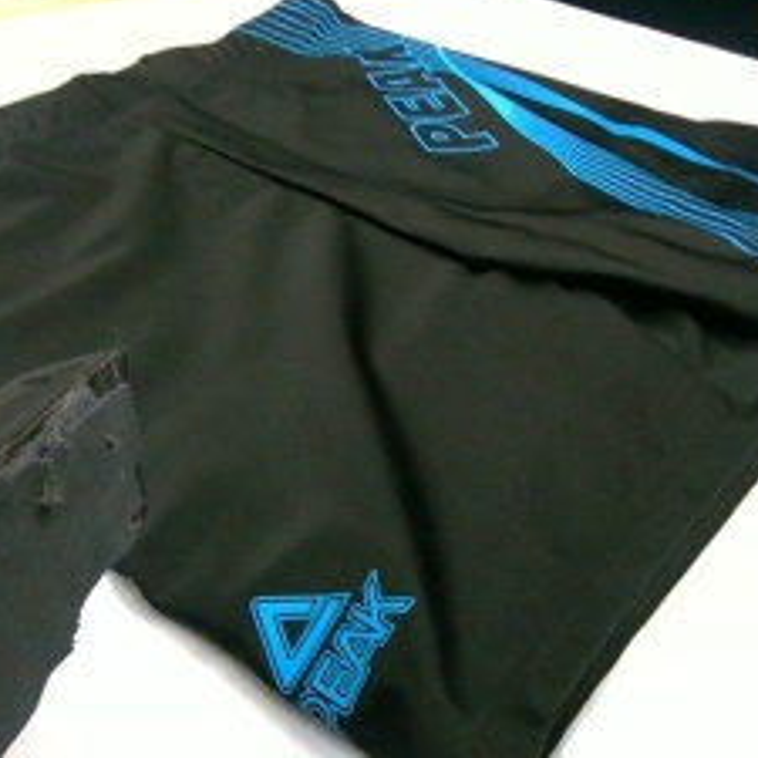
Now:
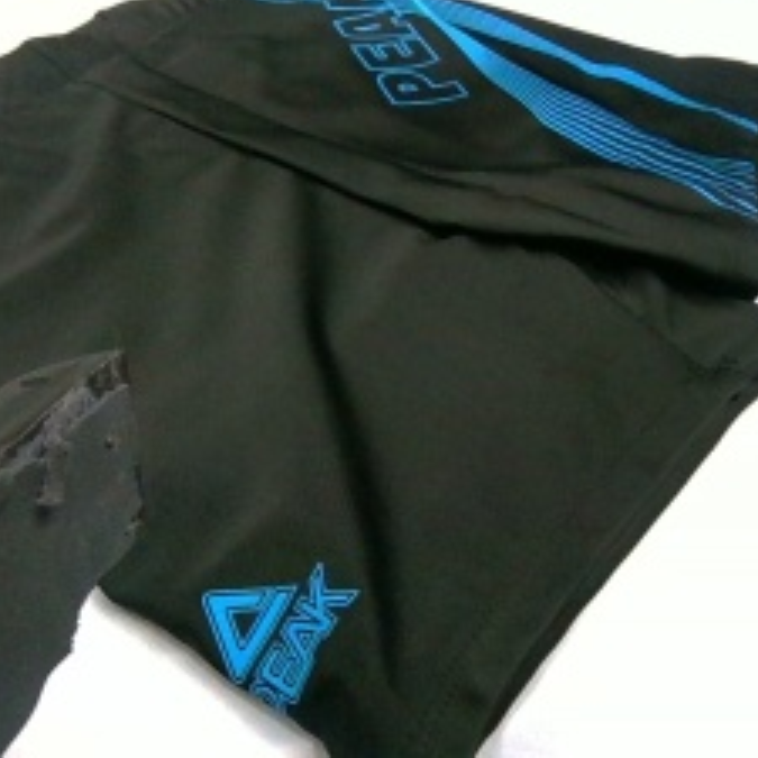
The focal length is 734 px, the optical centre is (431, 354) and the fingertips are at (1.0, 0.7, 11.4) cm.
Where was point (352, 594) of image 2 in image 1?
[409, 601]
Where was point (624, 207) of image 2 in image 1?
[657, 249]
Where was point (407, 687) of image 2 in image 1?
[467, 699]
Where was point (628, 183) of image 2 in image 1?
[659, 229]
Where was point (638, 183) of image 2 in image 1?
[668, 230]
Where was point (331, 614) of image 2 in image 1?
[387, 622]
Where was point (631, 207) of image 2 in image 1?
[663, 250]
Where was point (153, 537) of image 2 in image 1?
[198, 543]
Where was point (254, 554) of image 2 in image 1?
[305, 561]
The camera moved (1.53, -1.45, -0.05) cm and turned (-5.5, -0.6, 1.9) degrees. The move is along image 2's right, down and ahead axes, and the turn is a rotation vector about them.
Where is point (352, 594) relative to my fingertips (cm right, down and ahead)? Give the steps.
In image 1: (409, 601)
Lens distortion: small
Corrected for the turn = (409, 601) rotated by (5.5, 0.6, -1.9) degrees = (424, 525)
Parallax in x = 424 − 352 = 72 px
Pixels from centre = 424 − 431 = -7 px
Depth = (focal length × move right − pixels from centre × move ahead) ÷ parallax = (734 × 1.53 − (-7) × (-0.05)) ÷ 72 = (1123.02 − 0.35) ÷ 72 = 1122.67 ÷ 72 = 15.6 cm
Right of the camera = (x − centre x) × depth ÷ focal length = (352 − 431) × 15.6 ÷ 734 = -1.7 cm
Down from the camera = (y − centre y) × depth ÷ focal length = (594 − 354) × 15.6 ÷ 734 = 5.1 cm
Offset = (right, down, depth) − fingertips = (-1.7, 5.1, 15.6) − (1.0, 0.7, 11.4) = (-2.7, 4.4, 4.2) cm
Between the fingers? no
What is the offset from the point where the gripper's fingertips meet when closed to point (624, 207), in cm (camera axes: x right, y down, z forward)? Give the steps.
In image 1: (657, 249)
Lens distortion: small
Corrected for the turn = (657, 249) rotated by (5.5, 0.6, -1.9) degrees = (665, 168)
Parallax in x = 665 − 624 = 41 px
Pixels from centre = 665 − 431 = 234 px
Depth = (focal length × move right − pixels from centre × move ahead) ÷ parallax = (734 × 1.53 − 234 × (-0.05)) ÷ 41 = (1123.02 − (-11.7)) ÷ 41 = 1134.72 ÷ 41 = 27.7 cm
Right of the camera = (x − centre x) × depth ÷ focal length = (624 − 431) × 27.7 ÷ 734 = 7.3 cm
Down from the camera = (y − centre y) × depth ÷ focal length = (207 − 354) × 27.7 ÷ 734 = -5.5 cm
Offset = (right, down, depth) − fingertips = (7.3, -5.5, 27.7) − (1.0, 0.7, 11.4) = (6.3, -6.2, 16.3) cm
Between the fingers? no
